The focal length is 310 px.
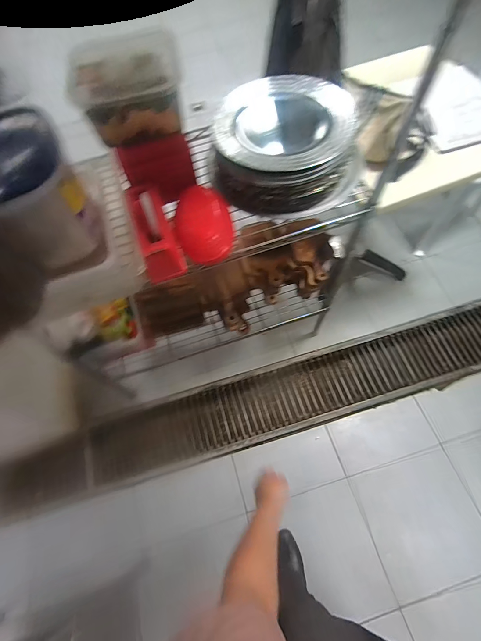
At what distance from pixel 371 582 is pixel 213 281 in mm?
1199

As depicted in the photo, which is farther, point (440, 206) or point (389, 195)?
point (440, 206)

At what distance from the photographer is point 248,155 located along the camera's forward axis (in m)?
0.67

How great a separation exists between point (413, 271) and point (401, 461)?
3.011 feet

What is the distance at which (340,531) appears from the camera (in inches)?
46.31

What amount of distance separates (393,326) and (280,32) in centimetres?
123.1

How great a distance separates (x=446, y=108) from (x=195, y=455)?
153.7cm

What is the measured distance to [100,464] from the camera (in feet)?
4.08

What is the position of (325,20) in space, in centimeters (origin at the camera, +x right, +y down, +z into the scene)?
(20.6, -72.6, 75.2)

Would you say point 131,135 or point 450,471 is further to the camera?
point 450,471

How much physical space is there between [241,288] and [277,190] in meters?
0.46

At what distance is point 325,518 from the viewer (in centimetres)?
119.6

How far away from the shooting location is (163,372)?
1396 millimetres

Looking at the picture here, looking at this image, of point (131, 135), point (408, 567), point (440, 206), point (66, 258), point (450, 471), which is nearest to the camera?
point (66, 258)

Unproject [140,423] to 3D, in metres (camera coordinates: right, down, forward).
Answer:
(-0.435, 0.446, 1.349)

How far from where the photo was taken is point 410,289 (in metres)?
1.58

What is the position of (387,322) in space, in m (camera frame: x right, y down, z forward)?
(0.735, 0.010, 1.554)

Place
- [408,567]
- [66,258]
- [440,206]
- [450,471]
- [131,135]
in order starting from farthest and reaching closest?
[440,206]
[450,471]
[408,567]
[131,135]
[66,258]

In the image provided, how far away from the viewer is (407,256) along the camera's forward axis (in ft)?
5.53

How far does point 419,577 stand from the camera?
110.5 centimetres

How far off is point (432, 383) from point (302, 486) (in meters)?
0.74

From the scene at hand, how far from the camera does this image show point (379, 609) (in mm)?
1065

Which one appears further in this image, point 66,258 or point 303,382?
point 303,382
